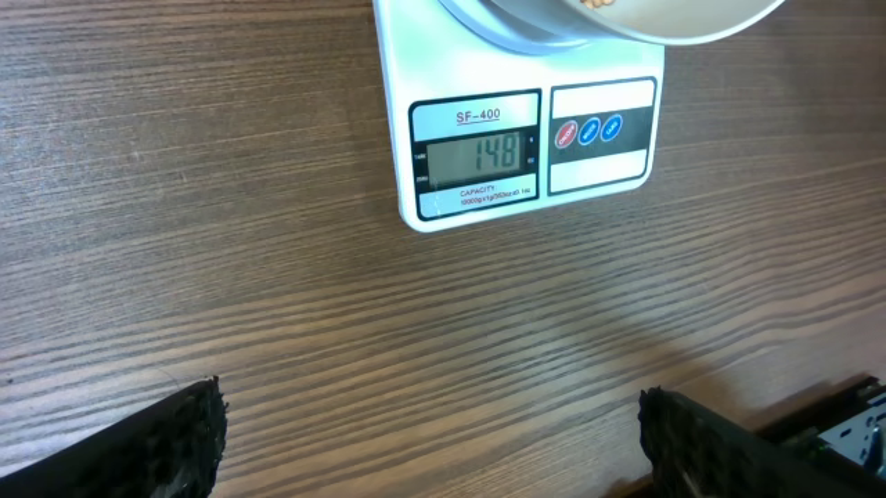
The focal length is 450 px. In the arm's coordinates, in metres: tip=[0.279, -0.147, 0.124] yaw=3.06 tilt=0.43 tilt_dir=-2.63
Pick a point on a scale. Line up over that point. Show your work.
Scale: pixel (523, 104)
Going straight down, the gripper lands at: (344, 259)
Offset right in the image ~ 0.084 m
Offset up in the image ~ 0.074 m
Image right, in the arm's axes = (cos(yaw), sin(yaw)) = (cos(3.06), sin(3.06)) = (-0.997, 0.082)
Image up, in the arm's axes = (-sin(yaw), cos(yaw)) = (-0.082, -0.997)
Move = offset right * image right + offset up * image up = 0.084 * (-0.997, 0.082) + 0.074 * (-0.082, -0.997) = (-0.090, -0.067) m
Goal = tip + move = (0.279, -0.147) + (-0.090, -0.067) = (0.189, -0.214) m
Length of the move = sqrt((-0.090)**2 + (-0.067)**2) = 0.112 m
Lined up to begin with (within 0.02 m)? 0.112 >= 0.02, so no
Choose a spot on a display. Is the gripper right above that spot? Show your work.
Display: pixel (475, 158)
Going straight down, the gripper lands at: (344, 259)
Offset right in the image ~ 0.060 m
Offset up in the image ~ 0.049 m
Image right, in the arm's axes = (cos(yaw), sin(yaw)) = (cos(3.06), sin(3.06)) = (-0.997, 0.082)
Image up, in the arm's axes = (-sin(yaw), cos(yaw)) = (-0.082, -0.997)
Move = offset right * image right + offset up * image up = 0.060 * (-0.997, 0.082) + 0.049 * (-0.082, -0.997) = (-0.064, -0.044) m
Goal = tip + move = (0.279, -0.147) + (-0.064, -0.044) = (0.215, -0.191) m
Length of the move = sqrt((-0.064)**2 + (-0.044)**2) = 0.078 m
Lined up (within 0.02 m)? 0.078 >= 0.02, so no
